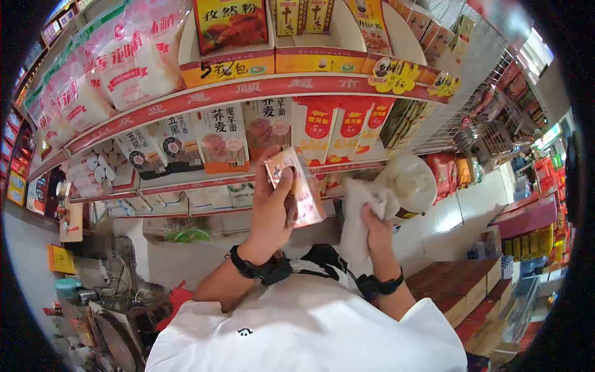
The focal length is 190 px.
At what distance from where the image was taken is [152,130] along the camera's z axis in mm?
424

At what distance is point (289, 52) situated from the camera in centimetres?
19.7

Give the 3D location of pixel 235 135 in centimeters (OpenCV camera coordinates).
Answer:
(-14.6, -11.8, 47.6)

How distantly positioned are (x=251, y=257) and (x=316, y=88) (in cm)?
28.6

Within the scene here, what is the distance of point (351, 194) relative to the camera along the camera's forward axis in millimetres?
311

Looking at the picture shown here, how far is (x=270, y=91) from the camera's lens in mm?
257

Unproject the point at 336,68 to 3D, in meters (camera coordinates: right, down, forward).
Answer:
(0.064, -0.156, 0.229)

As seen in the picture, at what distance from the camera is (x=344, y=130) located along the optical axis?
46.1 cm

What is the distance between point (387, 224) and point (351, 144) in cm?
27.0

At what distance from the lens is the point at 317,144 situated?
0.480 meters

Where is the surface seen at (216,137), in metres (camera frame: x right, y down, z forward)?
(-0.201, -0.114, 0.474)

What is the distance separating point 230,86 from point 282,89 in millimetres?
78

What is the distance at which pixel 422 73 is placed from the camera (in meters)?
0.226

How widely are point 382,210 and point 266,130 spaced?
0.361 meters

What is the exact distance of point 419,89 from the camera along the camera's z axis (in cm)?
26.5

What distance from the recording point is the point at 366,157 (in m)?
0.606

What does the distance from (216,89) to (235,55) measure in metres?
0.062

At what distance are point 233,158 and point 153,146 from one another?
26.0 cm
